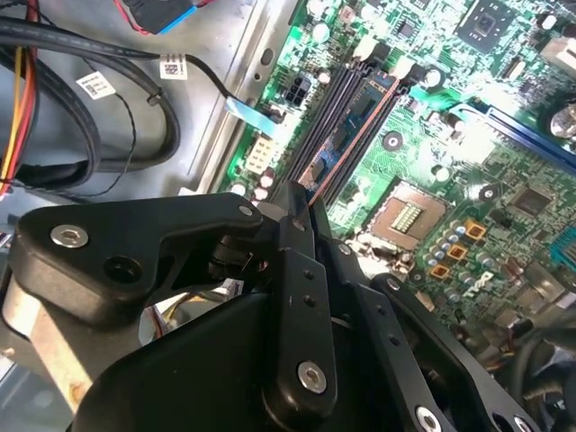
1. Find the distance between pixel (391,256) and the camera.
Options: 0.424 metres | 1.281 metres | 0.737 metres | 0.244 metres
0.244 metres
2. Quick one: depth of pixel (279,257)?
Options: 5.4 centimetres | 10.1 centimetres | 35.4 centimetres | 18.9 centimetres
10.1 centimetres
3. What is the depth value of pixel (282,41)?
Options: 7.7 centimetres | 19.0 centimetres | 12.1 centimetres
19.0 centimetres
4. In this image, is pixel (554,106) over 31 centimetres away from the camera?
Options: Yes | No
No
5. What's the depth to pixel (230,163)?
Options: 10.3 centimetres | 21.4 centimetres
21.4 centimetres
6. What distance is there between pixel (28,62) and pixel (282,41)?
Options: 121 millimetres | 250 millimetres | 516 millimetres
121 millimetres
